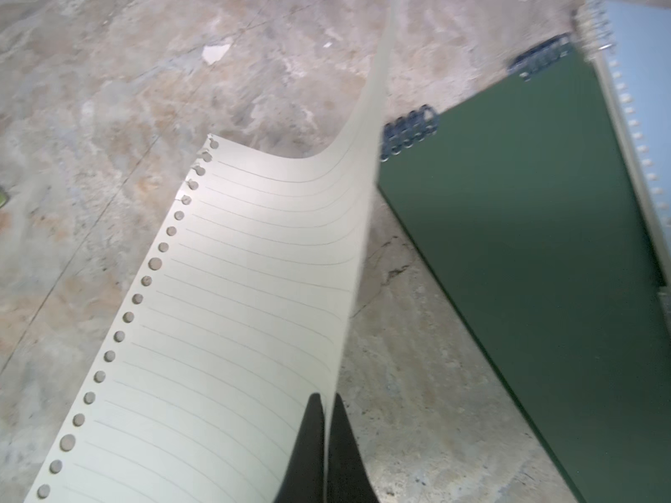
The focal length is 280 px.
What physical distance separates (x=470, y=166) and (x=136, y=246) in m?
0.210

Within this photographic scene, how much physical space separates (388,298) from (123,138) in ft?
0.615

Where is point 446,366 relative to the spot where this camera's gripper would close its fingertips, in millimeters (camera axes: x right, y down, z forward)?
(65, 8, 63)

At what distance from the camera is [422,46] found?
0.216 metres

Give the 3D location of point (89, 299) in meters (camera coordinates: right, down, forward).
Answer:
(-0.132, 0.024, 0.144)

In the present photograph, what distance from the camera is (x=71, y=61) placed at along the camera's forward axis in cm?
17.8

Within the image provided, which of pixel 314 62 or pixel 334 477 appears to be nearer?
pixel 334 477

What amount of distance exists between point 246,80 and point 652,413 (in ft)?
0.994

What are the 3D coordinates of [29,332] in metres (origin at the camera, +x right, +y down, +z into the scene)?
(-0.158, 0.039, 0.136)

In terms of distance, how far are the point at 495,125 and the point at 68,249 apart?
275 mm

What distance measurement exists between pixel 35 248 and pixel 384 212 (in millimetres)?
200

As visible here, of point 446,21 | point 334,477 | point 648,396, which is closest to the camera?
point 334,477

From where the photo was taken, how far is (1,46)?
174 mm

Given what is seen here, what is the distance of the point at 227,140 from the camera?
17.8 centimetres

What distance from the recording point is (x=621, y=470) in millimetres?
155

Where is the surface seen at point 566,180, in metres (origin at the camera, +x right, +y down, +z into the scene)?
(0.151, -0.044, 0.194)

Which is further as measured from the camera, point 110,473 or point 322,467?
point 110,473

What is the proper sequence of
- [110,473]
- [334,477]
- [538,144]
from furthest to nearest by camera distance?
1. [538,144]
2. [110,473]
3. [334,477]

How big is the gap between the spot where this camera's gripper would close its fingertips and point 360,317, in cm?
6.8

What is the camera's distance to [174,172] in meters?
0.169

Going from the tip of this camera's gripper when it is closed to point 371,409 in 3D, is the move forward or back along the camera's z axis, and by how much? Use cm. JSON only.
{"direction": "forward", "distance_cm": 5.3}

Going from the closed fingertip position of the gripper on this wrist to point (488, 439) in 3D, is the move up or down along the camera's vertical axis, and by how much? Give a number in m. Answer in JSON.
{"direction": "down", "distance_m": 0.041}

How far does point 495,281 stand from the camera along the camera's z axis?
17.2cm

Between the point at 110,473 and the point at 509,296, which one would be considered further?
the point at 509,296

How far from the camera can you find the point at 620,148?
20.6 cm

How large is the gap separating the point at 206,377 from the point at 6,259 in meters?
0.126

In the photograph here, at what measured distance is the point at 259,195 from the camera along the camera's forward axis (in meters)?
0.171
